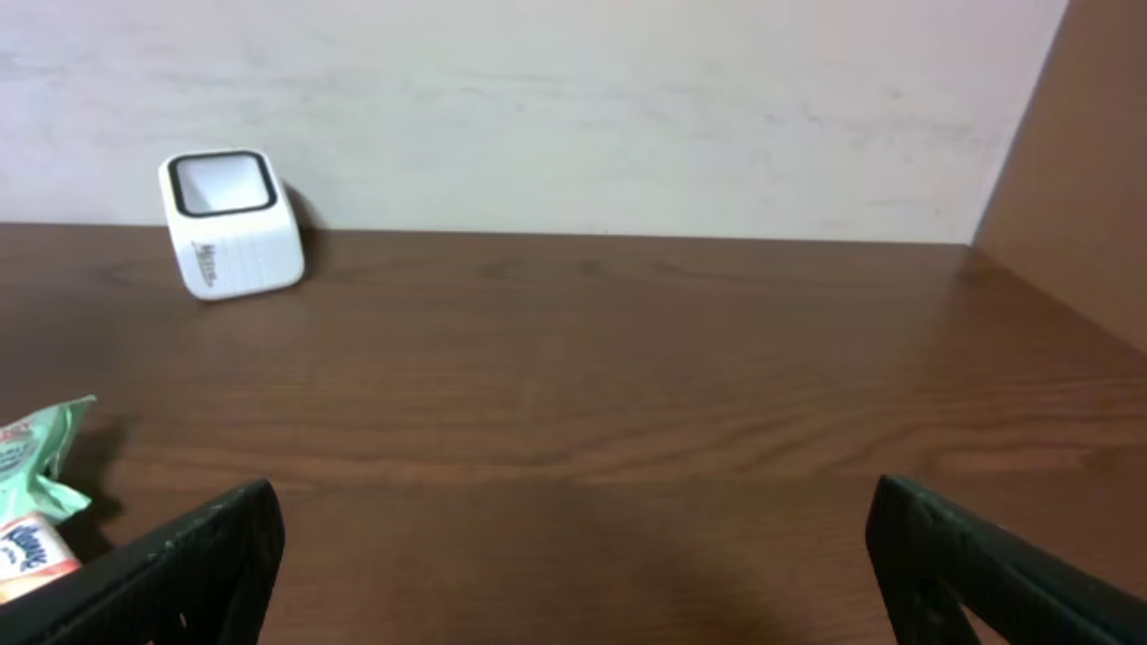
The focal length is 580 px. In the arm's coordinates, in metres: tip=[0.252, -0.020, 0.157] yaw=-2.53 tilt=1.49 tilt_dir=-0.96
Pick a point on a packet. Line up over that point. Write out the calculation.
Packet: at (38, 438)
Going straight down, the gripper lands: below the picture
Gap right in the picture ≈ -0.253 m
Gap up in the picture ≈ 0.147 m
Picture right, in the arm's axes = (cos(yaw), sin(yaw)) = (cos(-2.53), sin(-2.53)) = (-0.819, -0.574)
Picture up, in the arm's axes = (-sin(yaw), cos(yaw)) = (0.574, -0.819)
Move = gap right * picture right + gap up * picture up = -0.253 * (-0.819, -0.574) + 0.147 * (0.574, -0.819) = (0.292, 0.025) m
Target = tip + move = (0.252, -0.020) + (0.292, 0.025) = (0.544, 0.005) m
Distance to move = sqrt(0.292^2 + 0.025^2) = 0.293 m
Lined up before the move (within 0.02 m)? 0.293 >= 0.02, so no
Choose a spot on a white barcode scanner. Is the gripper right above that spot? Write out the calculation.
White barcode scanner: at (233, 226)
Going straight down, the gripper lands: below the picture
Gap right in the picture ≈ -0.257 m
Gap up in the picture ≈ 0.353 m
Picture right, in the arm's axes = (cos(yaw), sin(yaw)) = (cos(-2.53), sin(-2.53)) = (-0.819, -0.574)
Picture up, in the arm's axes = (-sin(yaw), cos(yaw)) = (0.574, -0.819)
Move = gap right * picture right + gap up * picture up = -0.257 * (-0.819, -0.574) + 0.353 * (0.574, -0.819) = (0.413, -0.142) m
Target = tip + move = (0.252, -0.020) + (0.413, -0.142) = (0.665, -0.162) m
Distance to move = sqrt(0.413^2 + (-0.142)^2) = 0.437 m
Lined up (within 0.02 m)? 0.437 >= 0.02, so no
